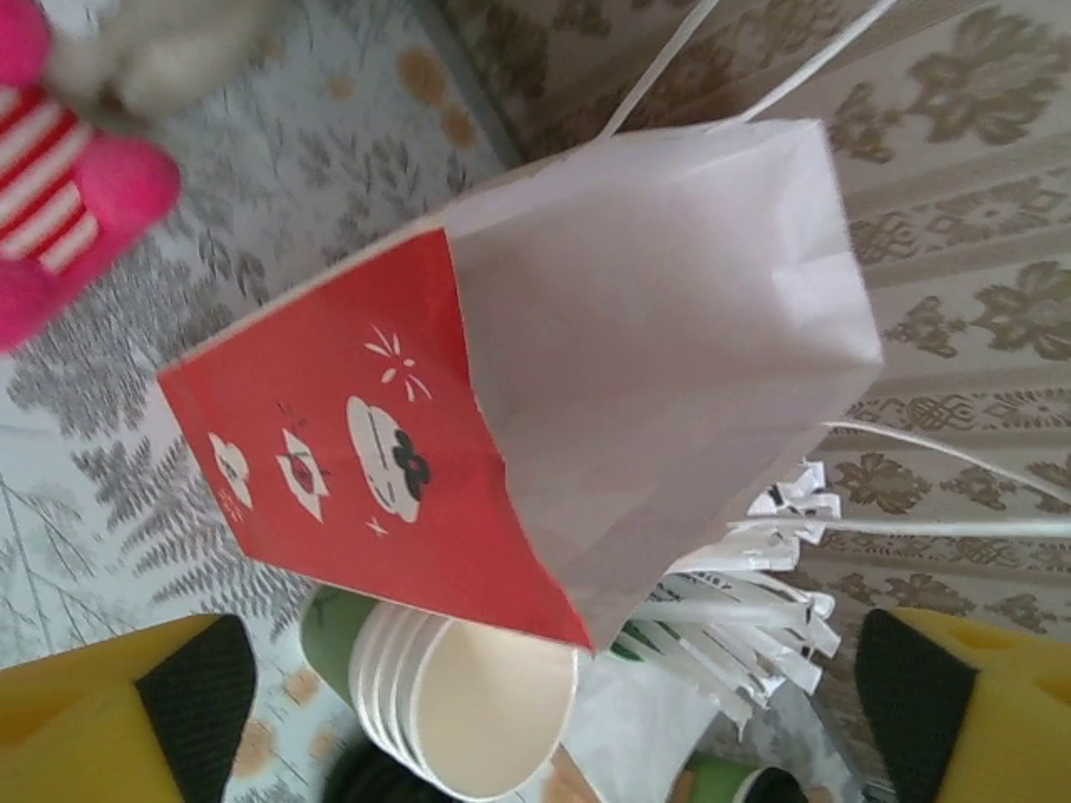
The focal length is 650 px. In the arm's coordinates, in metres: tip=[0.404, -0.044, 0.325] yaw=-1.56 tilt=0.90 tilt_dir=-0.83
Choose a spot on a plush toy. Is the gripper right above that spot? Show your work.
Plush toy: at (84, 191)
Going straight down, the gripper lands at: (121, 524)
Gap right in the picture ~ -0.030 m
Gap up in the picture ~ 0.139 m
Picture right, in the arm's axes = (cos(yaw), sin(yaw)) = (cos(-1.56), sin(-1.56)) = (0.011, -1.000)
Picture up, in the arm's axes = (-sin(yaw), cos(yaw)) = (1.000, 0.011)
Move = gap right * picture right + gap up * picture up = -0.030 * (0.011, -1.000) + 0.139 * (1.000, 0.011) = (0.139, 0.032) m
Goal = tip + move = (0.404, -0.044) + (0.139, 0.032) = (0.543, -0.012) m
Distance to move = sqrt(0.139**2 + 0.032**2) = 0.143 m
Lined up (within 0.02 m)? 0.143 >= 0.02, so no
